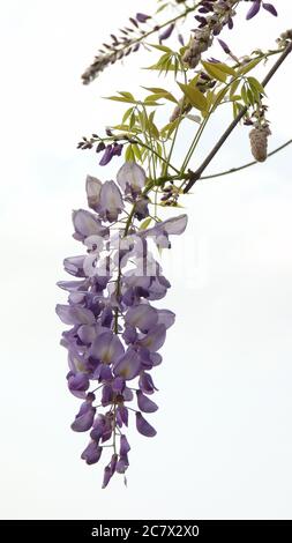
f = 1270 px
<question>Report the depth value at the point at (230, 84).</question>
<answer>roughly 0.779 meters</answer>
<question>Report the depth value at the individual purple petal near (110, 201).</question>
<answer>roughly 0.763 meters</answer>
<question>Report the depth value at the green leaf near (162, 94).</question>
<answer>roughly 0.799 meters</answer>
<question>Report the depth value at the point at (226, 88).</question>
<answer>roughly 0.778 meters</answer>
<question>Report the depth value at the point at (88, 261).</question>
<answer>roughly 0.768 meters</answer>
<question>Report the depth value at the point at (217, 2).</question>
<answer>roughly 0.752 meters</answer>
